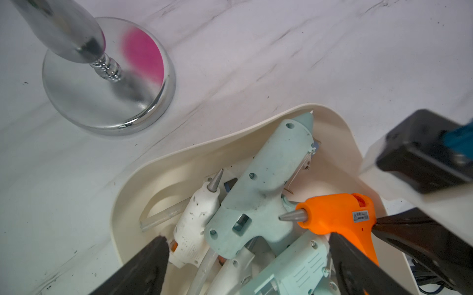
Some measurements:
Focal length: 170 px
fingertips → the white glue gun near (197, 219) (inches) ... 3
TCP lateral offset to the orange glue gun near (337, 217) (inches; positive means right) ... 3
